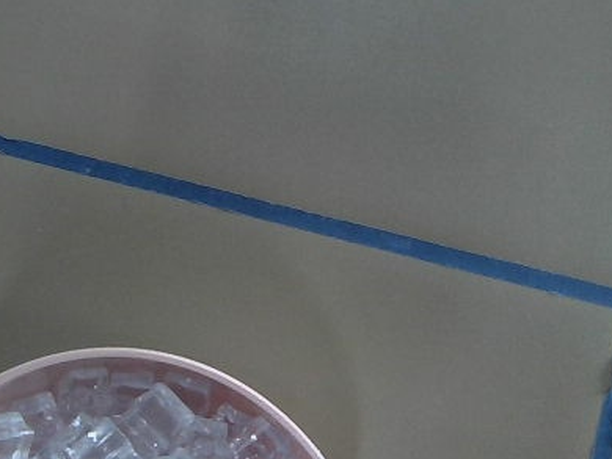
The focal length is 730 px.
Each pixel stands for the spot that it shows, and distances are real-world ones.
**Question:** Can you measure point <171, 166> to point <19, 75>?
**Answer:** 9.7 centimeters

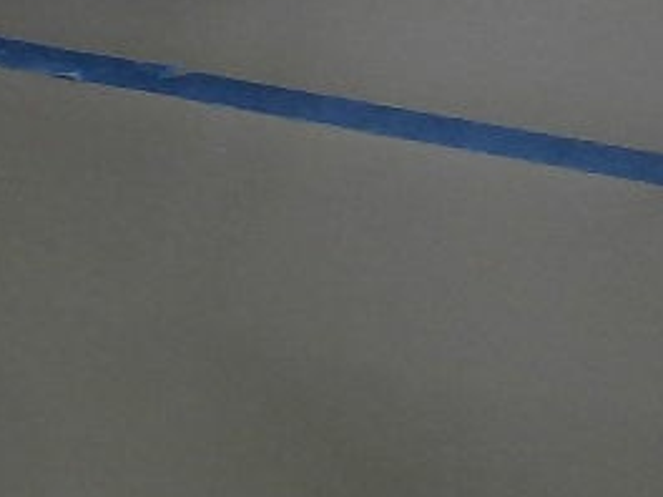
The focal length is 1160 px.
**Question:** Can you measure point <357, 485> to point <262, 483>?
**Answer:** 3.2 centimeters

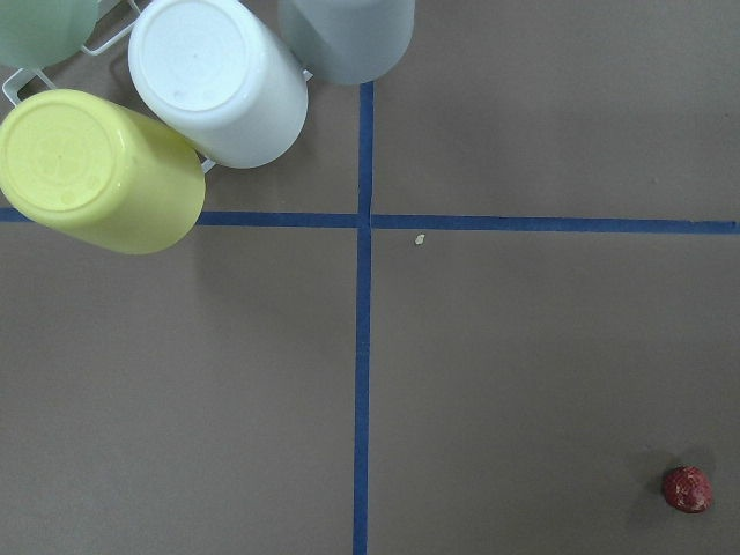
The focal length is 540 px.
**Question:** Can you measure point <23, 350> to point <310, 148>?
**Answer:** 24.3 centimeters

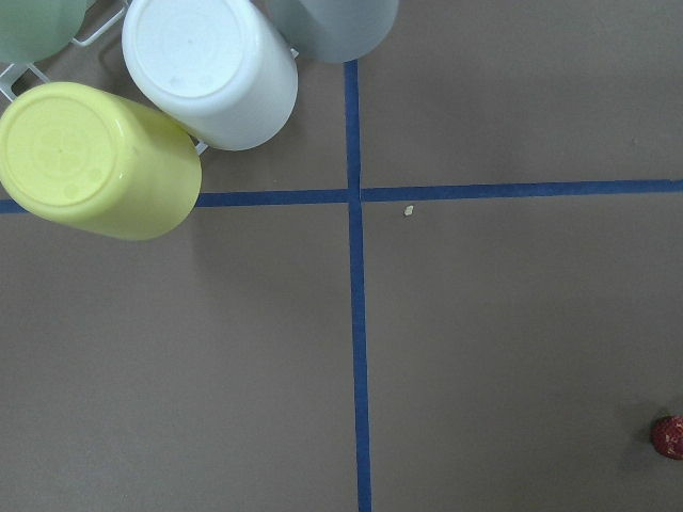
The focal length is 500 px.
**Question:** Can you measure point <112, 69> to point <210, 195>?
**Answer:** 11.2 centimeters

